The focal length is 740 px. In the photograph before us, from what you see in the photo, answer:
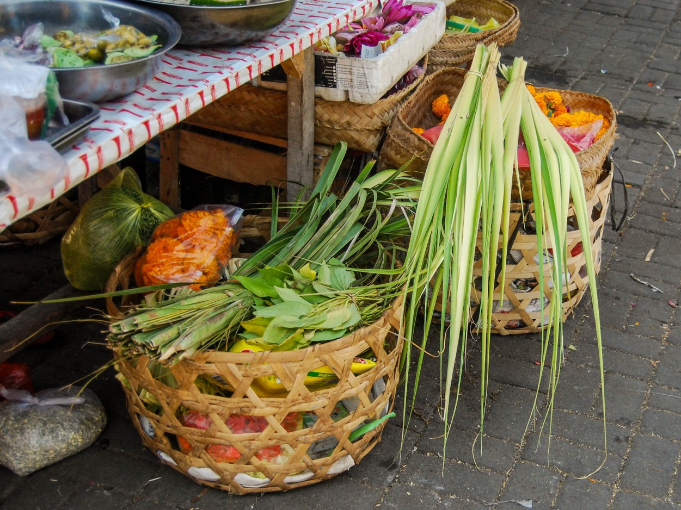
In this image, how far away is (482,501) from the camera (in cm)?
211

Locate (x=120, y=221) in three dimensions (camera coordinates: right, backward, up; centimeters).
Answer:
(-69, -236, 11)

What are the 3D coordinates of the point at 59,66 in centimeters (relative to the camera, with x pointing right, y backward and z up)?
(-58, -155, 39)

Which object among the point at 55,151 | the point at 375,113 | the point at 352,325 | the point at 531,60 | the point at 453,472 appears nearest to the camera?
the point at 55,151

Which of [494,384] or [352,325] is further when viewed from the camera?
[494,384]

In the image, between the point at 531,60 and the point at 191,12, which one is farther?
the point at 531,60

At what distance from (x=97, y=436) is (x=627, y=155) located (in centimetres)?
316

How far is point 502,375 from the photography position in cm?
258

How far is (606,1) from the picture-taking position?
6539 mm

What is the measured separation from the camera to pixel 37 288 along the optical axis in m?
2.91

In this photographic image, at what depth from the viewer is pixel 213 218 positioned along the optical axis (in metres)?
2.31

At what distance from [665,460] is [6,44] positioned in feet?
6.98

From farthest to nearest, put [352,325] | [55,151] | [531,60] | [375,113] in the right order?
1. [531,60]
2. [375,113]
3. [352,325]
4. [55,151]

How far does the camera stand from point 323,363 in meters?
1.83

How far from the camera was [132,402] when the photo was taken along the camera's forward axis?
2.02 meters

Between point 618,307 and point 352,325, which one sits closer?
point 352,325

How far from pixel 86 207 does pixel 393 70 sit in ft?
3.74

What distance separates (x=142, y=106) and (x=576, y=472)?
1.61m

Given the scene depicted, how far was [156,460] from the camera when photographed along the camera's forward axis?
2.21m

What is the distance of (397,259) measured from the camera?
7.32ft

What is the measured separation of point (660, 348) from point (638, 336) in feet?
0.30

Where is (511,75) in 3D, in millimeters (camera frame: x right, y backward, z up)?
(511, -2202, 534)

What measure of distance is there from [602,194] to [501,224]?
45cm
